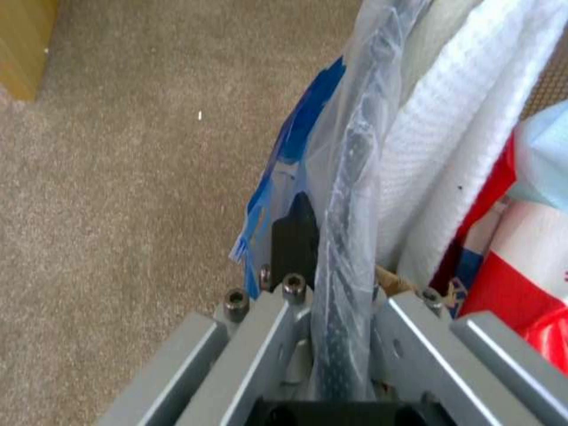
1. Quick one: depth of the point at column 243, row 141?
Somewhere near 42.6 cm.
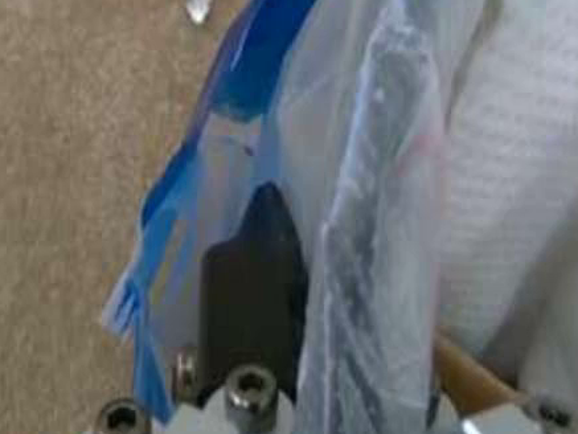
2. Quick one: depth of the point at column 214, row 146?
Somewhere near 17.3 cm.
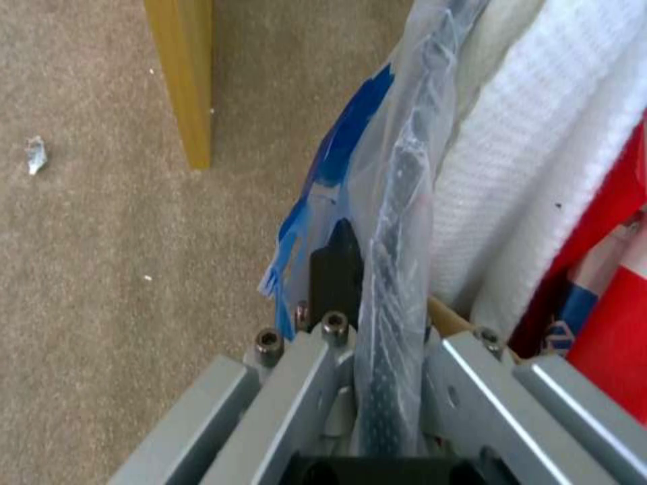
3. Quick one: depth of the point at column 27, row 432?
Somewhere near 30.8 cm.
